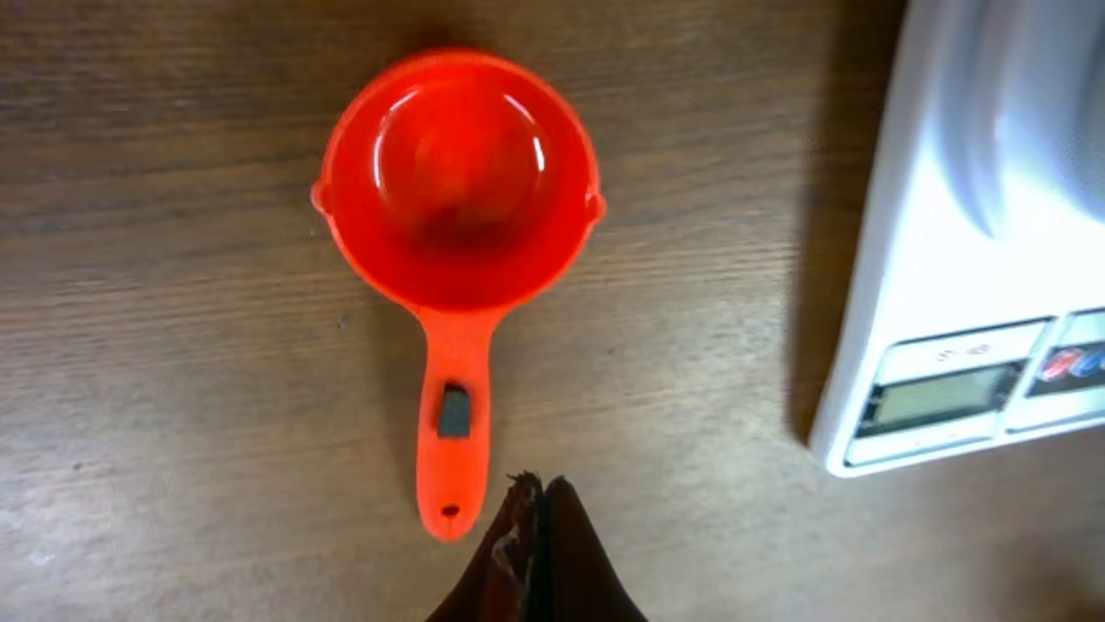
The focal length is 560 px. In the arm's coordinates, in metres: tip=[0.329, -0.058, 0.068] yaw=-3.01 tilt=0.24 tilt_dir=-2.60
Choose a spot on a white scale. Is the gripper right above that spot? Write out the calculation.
White scale: pixel (969, 370)
Where the gripper would land: (500, 360)
Error right in the image ≈ 0.162 m
Error up in the image ≈ -0.018 m
Image right, in the arm's axes = (cos(yaw), sin(yaw)) = (cos(-3.01), sin(-3.01)) = (-0.991, -0.131)
Image up, in the arm's axes = (-sin(yaw), cos(yaw)) = (0.131, -0.991)
Move = error right * image right + error up * image up = 0.162 * (-0.991, -0.131) + (-0.018) * (0.131, -0.991) = (-0.163, -0.003) m
Target = tip + move = (0.329, -0.058) + (-0.163, -0.003) = (0.166, -0.061) m
Distance to move = sqrt((-0.163)^2 + (-0.003)^2) = 0.163 m
Lined up (within 0.02 m)? 0.163 >= 0.02, so no
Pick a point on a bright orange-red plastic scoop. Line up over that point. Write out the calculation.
Bright orange-red plastic scoop: pixel (458, 199)
Where the gripper would land: (500, 360)
Error right in the image ≈ -0.009 m
Error up in the image ≈ 0.041 m
Image right, in the arm's axes = (cos(yaw), sin(yaw)) = (cos(-3.01), sin(-3.01)) = (-0.991, -0.131)
Image up, in the arm's axes = (-sin(yaw), cos(yaw)) = (0.131, -0.991)
Move = error right * image right + error up * image up = -0.009 * (-0.991, -0.131) + 0.041 * (0.131, -0.991) = (0.014, -0.039) m
Target = tip + move = (0.329, -0.058) + (0.014, -0.039) = (0.343, -0.097) m
Distance to move = sqrt(0.014^2 + (-0.039)^2) = 0.041 m
Lined up before moving (within 0.02 m)? 0.041 >= 0.02, so no
